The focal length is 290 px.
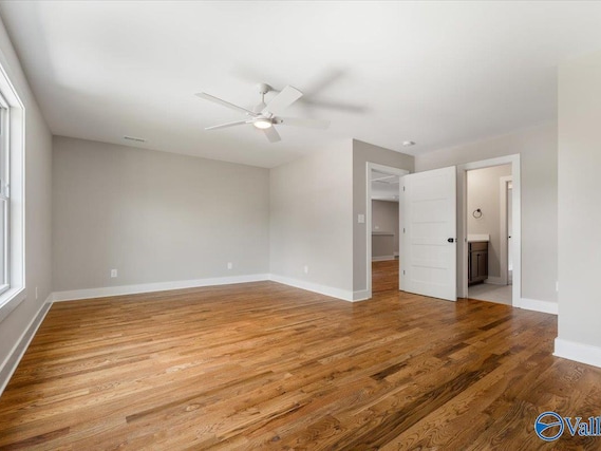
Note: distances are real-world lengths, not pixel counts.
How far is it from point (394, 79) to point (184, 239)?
432cm

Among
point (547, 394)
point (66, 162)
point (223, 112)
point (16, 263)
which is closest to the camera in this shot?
point (547, 394)

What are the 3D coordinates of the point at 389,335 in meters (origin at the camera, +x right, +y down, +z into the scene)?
(0.87, 1.07, 2.84)

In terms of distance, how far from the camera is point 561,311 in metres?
2.34

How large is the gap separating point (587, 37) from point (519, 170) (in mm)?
2213

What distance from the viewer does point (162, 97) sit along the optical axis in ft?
10.0

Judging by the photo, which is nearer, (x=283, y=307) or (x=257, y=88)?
(x=257, y=88)

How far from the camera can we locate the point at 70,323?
10.7ft

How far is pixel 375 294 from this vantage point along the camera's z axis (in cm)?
476

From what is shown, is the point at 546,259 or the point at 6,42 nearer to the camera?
the point at 6,42

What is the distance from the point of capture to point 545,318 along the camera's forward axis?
133 inches

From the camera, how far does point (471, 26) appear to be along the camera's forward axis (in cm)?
194

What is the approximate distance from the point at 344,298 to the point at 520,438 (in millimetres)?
2985

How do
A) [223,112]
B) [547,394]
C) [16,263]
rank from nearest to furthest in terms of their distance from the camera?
[547,394] < [16,263] < [223,112]

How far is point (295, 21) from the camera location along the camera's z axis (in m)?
1.92

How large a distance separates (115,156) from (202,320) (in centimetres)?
320

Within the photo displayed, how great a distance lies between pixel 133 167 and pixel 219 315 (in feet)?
9.93

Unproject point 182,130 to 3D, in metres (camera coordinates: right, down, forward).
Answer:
(-1.62, -1.31, 4.05)

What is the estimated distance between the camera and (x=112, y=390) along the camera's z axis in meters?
1.90

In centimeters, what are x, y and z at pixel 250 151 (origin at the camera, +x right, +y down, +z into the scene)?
(-85, -127, 505)

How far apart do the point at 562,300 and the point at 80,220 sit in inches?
234

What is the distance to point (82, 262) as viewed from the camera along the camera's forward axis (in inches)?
178

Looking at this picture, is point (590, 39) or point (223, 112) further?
point (223, 112)
